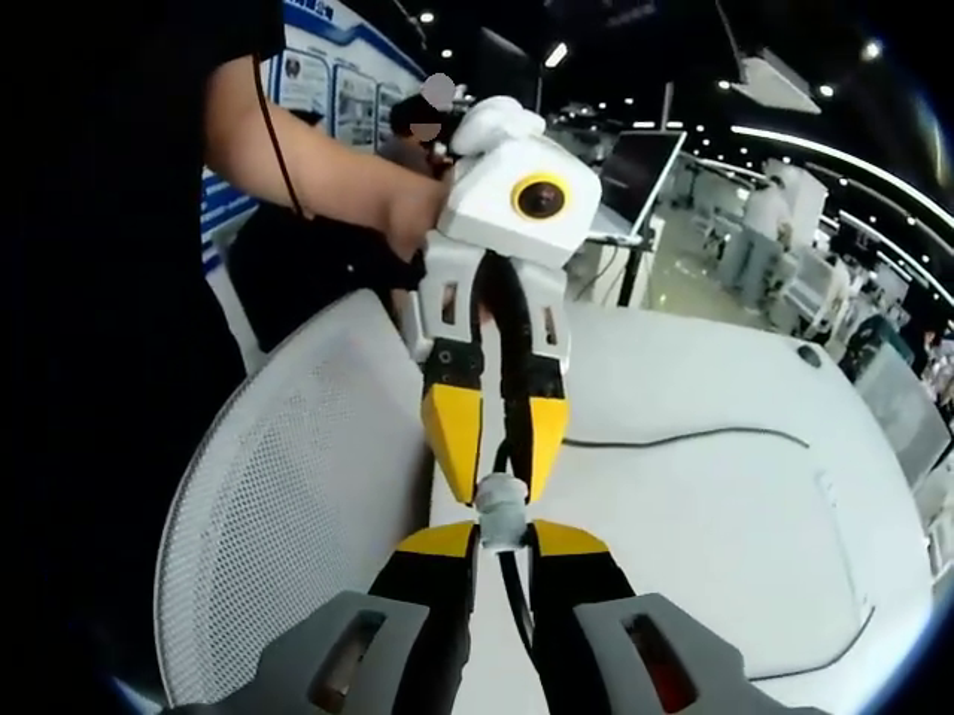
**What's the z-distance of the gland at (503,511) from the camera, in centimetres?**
Maybe 11.0 cm.

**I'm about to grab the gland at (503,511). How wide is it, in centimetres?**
Around 1.9 cm across.

